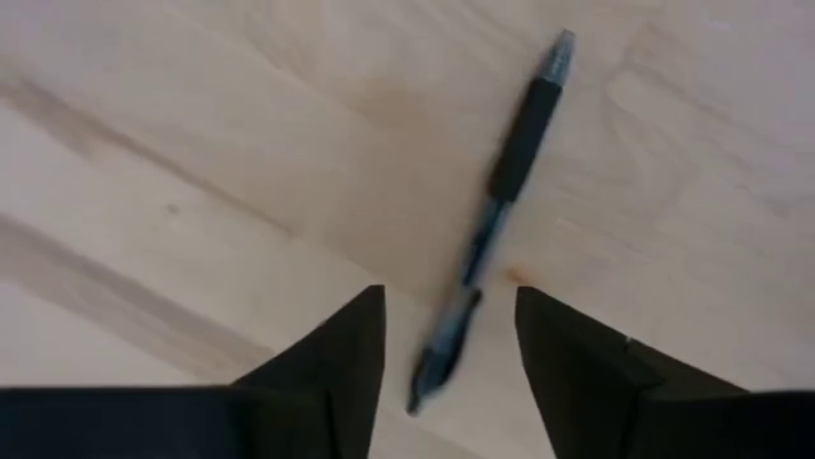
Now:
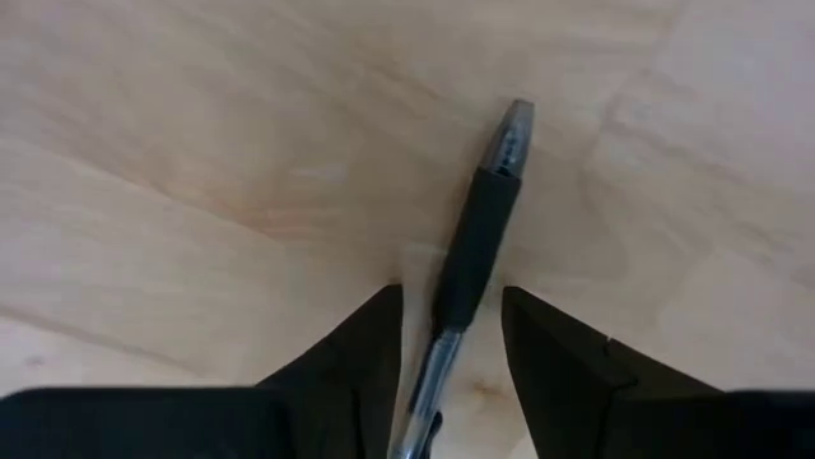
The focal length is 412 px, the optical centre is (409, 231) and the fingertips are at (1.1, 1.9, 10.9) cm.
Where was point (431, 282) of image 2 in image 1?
[487, 167]
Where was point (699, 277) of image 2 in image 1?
[691, 194]
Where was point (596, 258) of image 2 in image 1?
[611, 166]
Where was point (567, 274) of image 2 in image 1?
[588, 177]
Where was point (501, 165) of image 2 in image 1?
[550, 77]
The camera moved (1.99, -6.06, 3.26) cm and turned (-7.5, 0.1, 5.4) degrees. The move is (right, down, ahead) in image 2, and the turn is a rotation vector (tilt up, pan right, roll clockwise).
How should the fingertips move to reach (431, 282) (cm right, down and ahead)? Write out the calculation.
In image 1: (487, 167)
Lens distortion: small
Corrected for the turn = (487, 167) rotated by (7.5, -0.1, -5.4) degrees = (479, 103)
Shift in y = 103 - 282 = -179 px
Pixels from centre = 103 - 231 = -128 px
Depth = (focal length * move down - pixels from centre * move ahead) / shift = (412 * (-6.06) - (-128) * 3.26) / (-179) = (-2496.72 - (-417.28)) / (-179) = -2079.44 / (-179) = 11.6 cm
Right of the camera = (x - centre x) * depth / focal length = (431 - 409) * 11.6 / 412 = 0.6 cm
Down from the camera = (y - centre y) * depth / focal length = (282 - 231) * 11.6 / 412 = 1.4 cm
From the fingertips = (right, down, depth) - fingertips = (0.6, 1.4, 11.6) - (1.1, 1.9, 10.9) = (-0.5, -0.5, 0.7) cm
Would closing now pinch that exact spot? maybe
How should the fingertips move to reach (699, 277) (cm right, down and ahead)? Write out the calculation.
In image 1: (691, 194)
Lens distortion: small
Corrected for the turn = (691, 194) rotated by (7.5, -0.1, -5.4) degrees = (690, 112)
Shift in y = 112 - 277 = -165 px
Pixels from centre = 112 - 231 = -119 px
Depth = (focal length * move down - pixels from centre * move ahead) / shift = (412 * (-6.06) - (-119) * 3.26) / (-165) = (-2496.72 - (-387.94)) / (-165) = -2108.78 / (-165) = 12.8 cm
Right of the camera = (x - centre x) * depth / focal length = (699 - 409) * 12.8 / 412 = 9.0 cm
Down from the camera = (y - centre y) * depth / focal length = (277 - 231) * 12.8 / 412 = 1.4 cm
From the fingertips = (right, down, depth) - fingertips = (9.0, 1.4, 12.8) - (1.1, 1.9, 10.9) = (7.9, -0.5, 1.9) cm
Would closing now pinch that exact spot? no
